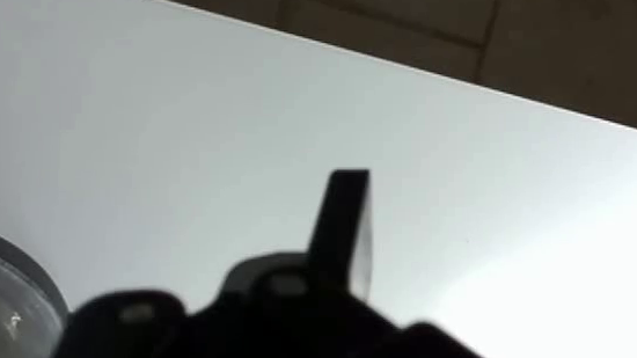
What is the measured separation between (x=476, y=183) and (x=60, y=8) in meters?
0.255

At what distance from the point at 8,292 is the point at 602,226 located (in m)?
0.348

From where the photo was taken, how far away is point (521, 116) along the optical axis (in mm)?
513

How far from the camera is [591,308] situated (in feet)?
1.823

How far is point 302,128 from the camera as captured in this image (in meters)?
0.493

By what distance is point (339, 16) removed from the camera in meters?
1.277

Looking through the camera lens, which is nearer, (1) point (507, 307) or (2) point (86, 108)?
(2) point (86, 108)

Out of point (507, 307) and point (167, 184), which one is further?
point (507, 307)

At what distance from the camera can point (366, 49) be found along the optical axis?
4.261ft

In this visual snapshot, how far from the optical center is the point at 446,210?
0.520 meters

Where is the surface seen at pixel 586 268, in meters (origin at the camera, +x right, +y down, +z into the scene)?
(0.176, 0.059, 0.547)

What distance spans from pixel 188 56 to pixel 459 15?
35.73 inches

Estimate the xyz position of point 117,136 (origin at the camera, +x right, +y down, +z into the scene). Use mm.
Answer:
(-107, -24, 477)

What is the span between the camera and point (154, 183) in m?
0.486

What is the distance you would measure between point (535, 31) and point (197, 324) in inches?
51.31

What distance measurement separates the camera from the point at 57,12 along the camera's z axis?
456 millimetres

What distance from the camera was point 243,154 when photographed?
0.491 m

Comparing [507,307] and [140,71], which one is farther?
[507,307]

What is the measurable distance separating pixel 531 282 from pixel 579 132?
0.102 metres

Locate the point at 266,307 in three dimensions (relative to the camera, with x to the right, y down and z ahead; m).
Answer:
(-0.006, 0.017, 0.114)

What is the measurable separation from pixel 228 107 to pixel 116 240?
0.095m
